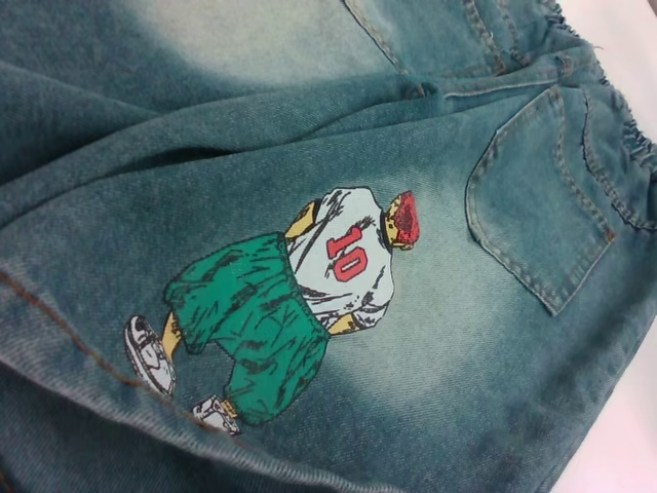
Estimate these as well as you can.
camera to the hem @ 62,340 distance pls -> about 165 mm
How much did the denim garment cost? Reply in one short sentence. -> I can't tell the garment's price from this photo.
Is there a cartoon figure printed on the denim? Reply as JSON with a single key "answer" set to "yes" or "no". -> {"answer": "yes"}
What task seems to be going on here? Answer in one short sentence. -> A piece of denim clothing seems to be laid out on a white surface for handling, perhaps to be folded or flattened.
